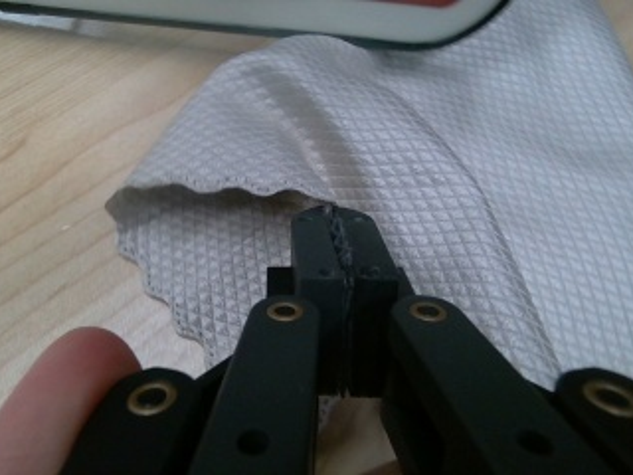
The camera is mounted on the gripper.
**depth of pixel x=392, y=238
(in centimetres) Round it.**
Around 10 cm.

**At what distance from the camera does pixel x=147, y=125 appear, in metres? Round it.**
Around 0.13 m.

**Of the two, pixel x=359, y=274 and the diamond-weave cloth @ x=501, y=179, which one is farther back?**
The diamond-weave cloth @ x=501, y=179.

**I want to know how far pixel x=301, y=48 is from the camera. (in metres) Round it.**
Around 0.12 m.

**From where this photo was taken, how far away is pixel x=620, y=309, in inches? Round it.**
Around 5 in.

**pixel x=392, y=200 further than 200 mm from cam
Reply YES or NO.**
NO.

